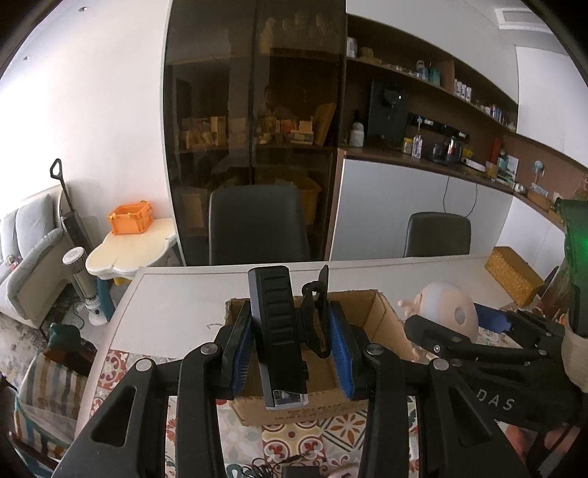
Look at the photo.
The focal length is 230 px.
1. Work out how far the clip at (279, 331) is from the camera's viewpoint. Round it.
The depth is 10 cm.
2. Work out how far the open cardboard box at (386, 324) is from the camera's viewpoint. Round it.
The depth is 31 cm.
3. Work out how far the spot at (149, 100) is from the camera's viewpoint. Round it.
The depth is 98 cm.
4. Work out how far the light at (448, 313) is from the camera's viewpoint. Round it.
The depth is 12 cm.
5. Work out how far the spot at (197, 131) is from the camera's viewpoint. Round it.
The depth is 92 cm.
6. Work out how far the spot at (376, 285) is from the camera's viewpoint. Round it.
The depth is 57 cm.
